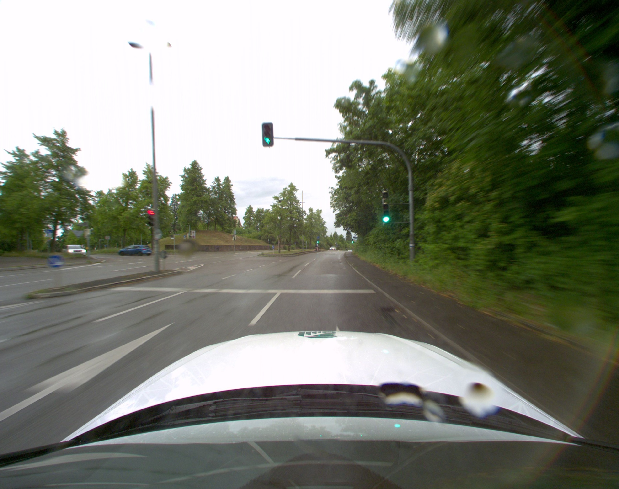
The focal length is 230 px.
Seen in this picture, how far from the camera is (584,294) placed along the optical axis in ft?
11.7

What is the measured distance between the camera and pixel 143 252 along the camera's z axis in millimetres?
31209

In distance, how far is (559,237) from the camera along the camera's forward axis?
4.61 m

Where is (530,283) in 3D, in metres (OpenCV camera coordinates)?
(4.49, 0.83, 4.81)

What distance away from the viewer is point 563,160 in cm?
410

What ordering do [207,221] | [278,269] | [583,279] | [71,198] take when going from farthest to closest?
[207,221] > [71,198] > [278,269] > [583,279]

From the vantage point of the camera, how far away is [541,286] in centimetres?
456

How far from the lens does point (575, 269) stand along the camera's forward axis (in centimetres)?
369

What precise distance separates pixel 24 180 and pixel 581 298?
148 feet

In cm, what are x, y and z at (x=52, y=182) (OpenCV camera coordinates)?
(-2686, -618, 2380)

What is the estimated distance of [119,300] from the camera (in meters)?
6.25

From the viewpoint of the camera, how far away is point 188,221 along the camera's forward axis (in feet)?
184

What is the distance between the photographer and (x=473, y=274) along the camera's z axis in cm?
569

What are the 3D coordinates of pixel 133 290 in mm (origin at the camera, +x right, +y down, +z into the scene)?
(-6018, 1560, 7739)

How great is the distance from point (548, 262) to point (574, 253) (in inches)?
14.7

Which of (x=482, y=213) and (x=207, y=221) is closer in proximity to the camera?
(x=482, y=213)

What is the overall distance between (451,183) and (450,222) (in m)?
1.22

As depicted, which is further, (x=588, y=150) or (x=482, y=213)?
(x=482, y=213)

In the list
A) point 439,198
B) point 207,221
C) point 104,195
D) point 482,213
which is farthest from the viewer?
point 207,221

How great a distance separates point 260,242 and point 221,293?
200 ft

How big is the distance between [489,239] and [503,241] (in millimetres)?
305

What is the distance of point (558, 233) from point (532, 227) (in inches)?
36.4

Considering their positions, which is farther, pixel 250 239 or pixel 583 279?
pixel 250 239
